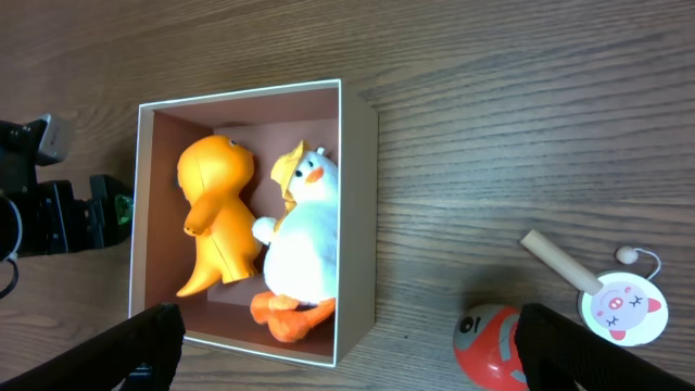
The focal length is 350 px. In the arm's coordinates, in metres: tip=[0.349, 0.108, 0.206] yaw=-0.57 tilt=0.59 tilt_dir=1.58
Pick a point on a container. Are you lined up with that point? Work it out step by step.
Container: pixel (358, 217)
Spot straight below the gripper: (433, 249)
Gap right in the picture ≈ -0.049 m
Gap up in the picture ≈ 0.027 m
Picture right, in the arm's axes = (cos(yaw), sin(yaw)) = (cos(-0.57), sin(-0.57)) = (0.842, -0.540)
Picture up, in the arm's axes = (-sin(yaw), cos(yaw)) = (0.540, 0.842)
Move = gap right × picture right + gap up × picture up = -0.049 × (0.842, -0.540) + 0.027 × (0.540, 0.842) = (-0.027, 0.049) m
Target = tip + move = (0.349, 0.108) + (-0.027, 0.049) = (0.322, 0.157) m
Length of the move = √((-0.027)² + 0.049²) = 0.056 m
Lined up (within 0.02 m)? 0.056 ≥ 0.02, so no
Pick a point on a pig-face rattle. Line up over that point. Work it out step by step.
Pig-face rattle: pixel (619, 304)
Spot straight below the gripper: (433, 249)
Gap right in the picture ≈ 0.126 m
Gap up in the picture ≈ -0.032 m
Picture right, in the arm's axes = (cos(yaw), sin(yaw)) = (cos(-0.57), sin(-0.57)) = (0.842, -0.540)
Picture up, in the arm's axes = (-sin(yaw), cos(yaw)) = (0.540, 0.842)
Move = gap right × picture right + gap up × picture up = 0.126 × (0.842, -0.540) + (-0.032) × (0.540, 0.842) = (0.089, -0.095) m
Target = tip + move = (0.349, 0.108) + (0.089, -0.095) = (0.438, 0.013) m
Length of the move = √(0.089² + (-0.095)²) = 0.130 m
Lined up already (within 0.02 m)? 0.130 ≥ 0.02, so no
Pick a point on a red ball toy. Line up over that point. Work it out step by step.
Red ball toy: pixel (494, 348)
Spot straight below the gripper: (433, 249)
Gap right in the picture ≈ 0.045 m
Gap up in the picture ≈ -0.055 m
Picture right, in the arm's axes = (cos(yaw), sin(yaw)) = (cos(-0.57), sin(-0.57)) = (0.842, -0.540)
Picture up, in the arm's axes = (-sin(yaw), cos(yaw)) = (0.540, 0.842)
Move = gap right × picture right + gap up × picture up = 0.045 × (0.842, -0.540) + (-0.055) × (0.540, 0.842) = (0.008, -0.071) m
Target = tip + move = (0.349, 0.108) + (0.008, -0.071) = (0.357, 0.037) m
Length of the move = √(0.008² + (-0.071)²) = 0.071 m
Lined up already (within 0.02 m)? 0.071 ≥ 0.02, so no
